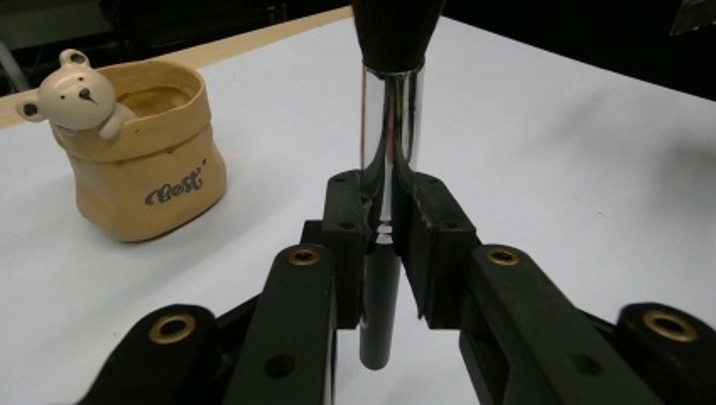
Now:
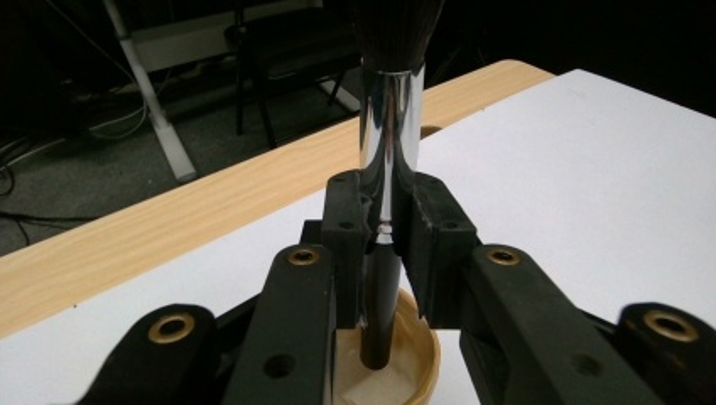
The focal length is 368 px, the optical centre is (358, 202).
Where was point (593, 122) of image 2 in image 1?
hidden
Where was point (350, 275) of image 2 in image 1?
on the gripper
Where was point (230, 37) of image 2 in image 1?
[105, 7]
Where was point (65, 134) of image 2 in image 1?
out of view
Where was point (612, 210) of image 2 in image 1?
hidden
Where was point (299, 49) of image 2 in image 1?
[182, 19]
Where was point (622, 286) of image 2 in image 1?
hidden
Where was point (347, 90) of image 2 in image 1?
hidden
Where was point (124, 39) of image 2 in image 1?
out of view
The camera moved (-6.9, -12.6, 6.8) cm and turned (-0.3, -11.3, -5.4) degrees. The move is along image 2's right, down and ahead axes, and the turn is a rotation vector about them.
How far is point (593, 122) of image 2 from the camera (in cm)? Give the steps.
In image 1: hidden, so can't triangulate
Depth by eye ≈ 39.0 cm
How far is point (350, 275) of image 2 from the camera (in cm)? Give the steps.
In image 1: it moves with the camera, so can't triangulate
Depth by eye ≈ 8.1 cm
